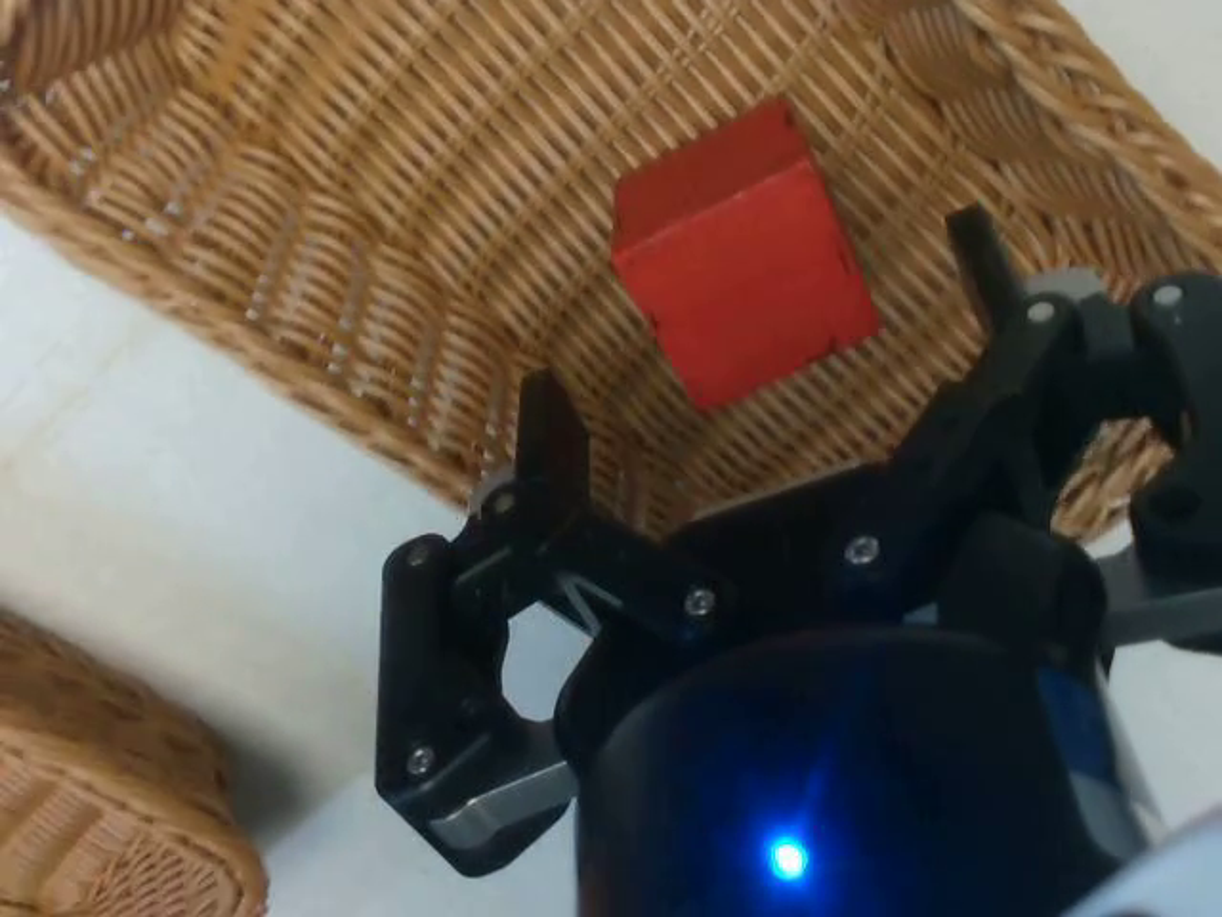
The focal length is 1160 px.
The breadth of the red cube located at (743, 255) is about 50 mm.
